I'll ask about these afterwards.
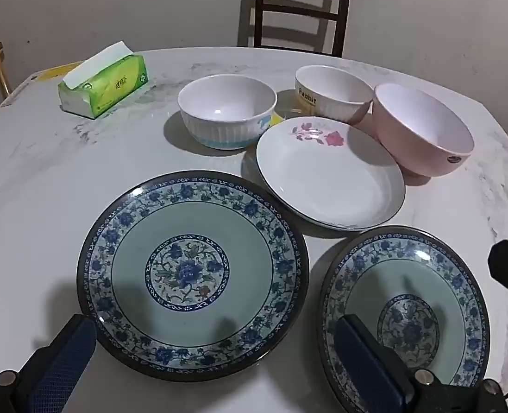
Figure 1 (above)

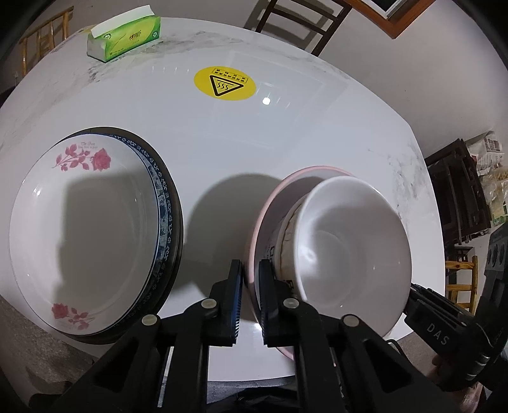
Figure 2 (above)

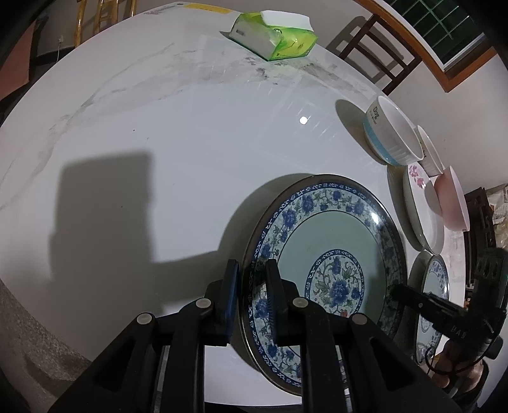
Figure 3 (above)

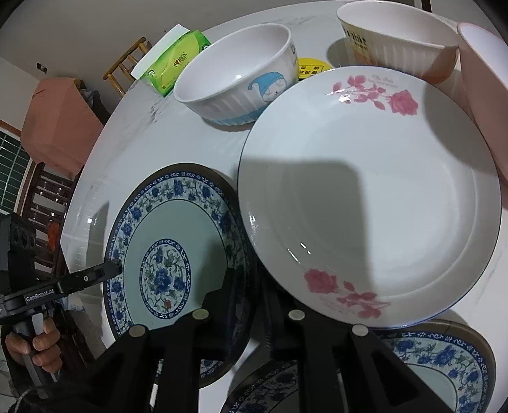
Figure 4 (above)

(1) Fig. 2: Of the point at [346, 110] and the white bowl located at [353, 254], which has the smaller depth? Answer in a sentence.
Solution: It looks like the white bowl located at [353, 254] is nearer.
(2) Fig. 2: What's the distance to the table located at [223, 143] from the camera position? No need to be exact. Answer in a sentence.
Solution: It's roughly 21 centimetres from the lens.
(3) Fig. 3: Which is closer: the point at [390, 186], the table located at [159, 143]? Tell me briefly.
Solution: Closer: the table located at [159, 143]
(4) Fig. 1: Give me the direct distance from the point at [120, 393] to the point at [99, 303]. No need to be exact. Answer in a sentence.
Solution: It's about 8 centimetres.
